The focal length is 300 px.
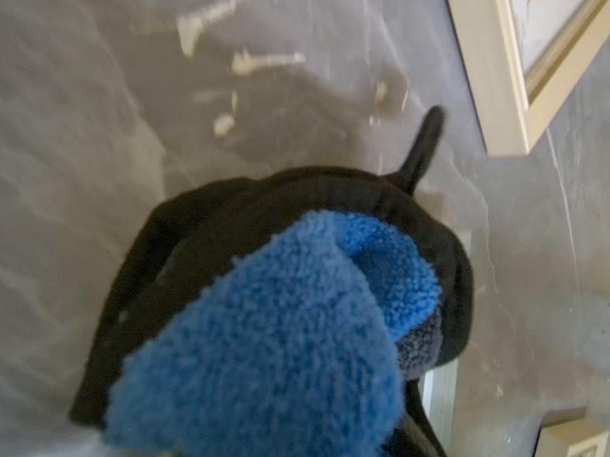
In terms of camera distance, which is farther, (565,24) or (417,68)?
(565,24)

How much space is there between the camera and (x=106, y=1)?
0.073 meters

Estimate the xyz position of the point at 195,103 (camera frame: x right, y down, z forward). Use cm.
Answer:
(-3.4, -3.6, 9.0)

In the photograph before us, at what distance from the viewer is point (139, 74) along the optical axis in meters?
0.080

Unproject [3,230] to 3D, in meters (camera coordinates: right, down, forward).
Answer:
(-0.075, 0.000, 0.070)

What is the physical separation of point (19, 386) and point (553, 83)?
27.0cm

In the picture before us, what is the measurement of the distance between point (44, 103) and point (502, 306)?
0.271 meters

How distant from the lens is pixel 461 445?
230mm

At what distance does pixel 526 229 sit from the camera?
0.757 feet

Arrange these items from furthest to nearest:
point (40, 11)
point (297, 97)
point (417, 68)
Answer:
1. point (417, 68)
2. point (297, 97)
3. point (40, 11)

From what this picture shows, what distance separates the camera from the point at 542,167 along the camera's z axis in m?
0.230

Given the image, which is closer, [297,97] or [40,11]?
[40,11]

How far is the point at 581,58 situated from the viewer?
0.659ft

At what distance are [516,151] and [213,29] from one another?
0.171 m

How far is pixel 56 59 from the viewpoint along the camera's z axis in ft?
0.227

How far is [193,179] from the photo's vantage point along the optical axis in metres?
0.094

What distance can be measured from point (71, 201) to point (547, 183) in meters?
0.291

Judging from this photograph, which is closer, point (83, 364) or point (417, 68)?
point (83, 364)

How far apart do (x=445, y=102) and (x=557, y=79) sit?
8.7cm

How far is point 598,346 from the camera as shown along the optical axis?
1.276 ft

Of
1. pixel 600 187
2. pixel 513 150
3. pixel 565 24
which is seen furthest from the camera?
pixel 600 187

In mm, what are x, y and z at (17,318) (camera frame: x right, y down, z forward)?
(-75, 22, 74)
